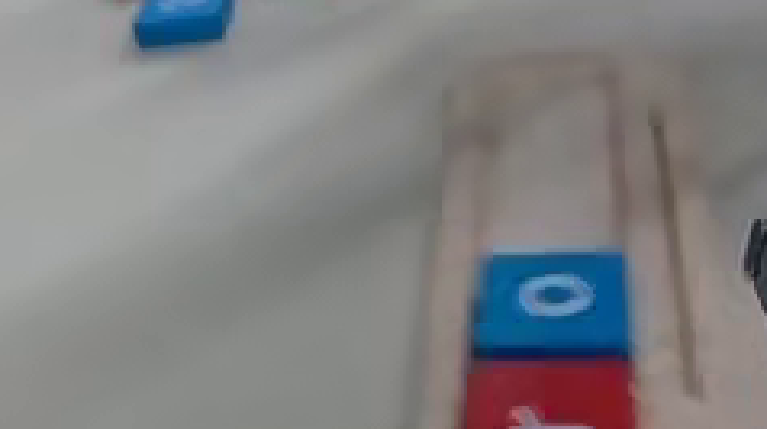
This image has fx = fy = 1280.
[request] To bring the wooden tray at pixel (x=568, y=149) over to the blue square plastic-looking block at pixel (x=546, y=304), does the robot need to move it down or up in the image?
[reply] down
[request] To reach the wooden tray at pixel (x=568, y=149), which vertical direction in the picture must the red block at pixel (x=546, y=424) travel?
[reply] up
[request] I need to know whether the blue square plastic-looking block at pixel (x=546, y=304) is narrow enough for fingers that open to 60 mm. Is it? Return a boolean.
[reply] True
